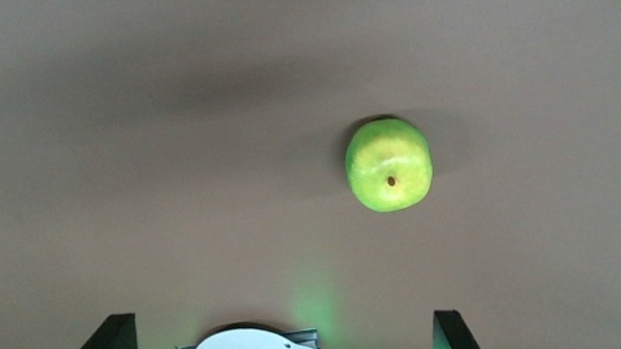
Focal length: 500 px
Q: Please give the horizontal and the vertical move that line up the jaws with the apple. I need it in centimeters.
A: I'd say 7.4 cm to the right and 0.2 cm up.
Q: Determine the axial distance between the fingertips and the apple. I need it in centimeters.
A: I'd say 27.0 cm.
